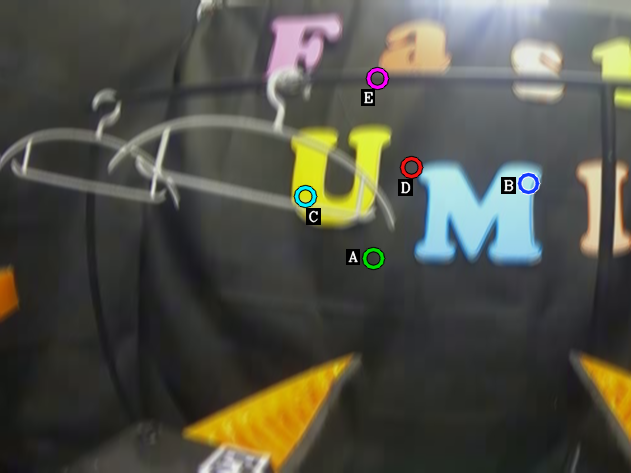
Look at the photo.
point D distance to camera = 1075mm
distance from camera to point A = 1070mm
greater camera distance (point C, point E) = Point C
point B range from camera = 962mm
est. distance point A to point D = 302mm
